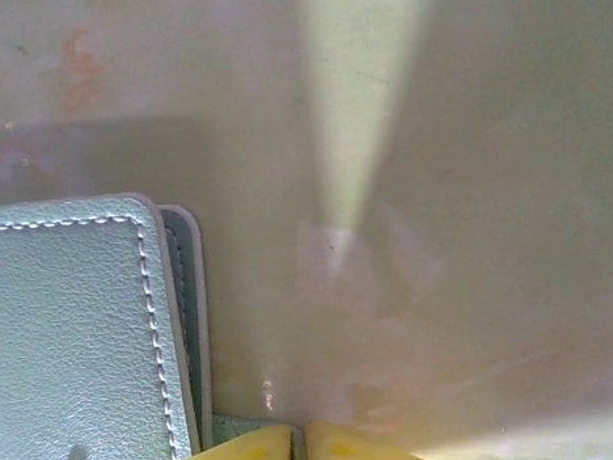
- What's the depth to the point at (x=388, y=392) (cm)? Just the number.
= 8.7
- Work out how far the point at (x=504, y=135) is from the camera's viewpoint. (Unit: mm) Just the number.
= 73
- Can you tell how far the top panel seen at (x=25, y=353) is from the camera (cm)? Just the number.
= 8.6
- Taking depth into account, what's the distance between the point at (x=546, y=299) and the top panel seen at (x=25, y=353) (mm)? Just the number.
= 86
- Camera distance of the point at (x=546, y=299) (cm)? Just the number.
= 7.6
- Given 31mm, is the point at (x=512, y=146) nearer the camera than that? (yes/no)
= no
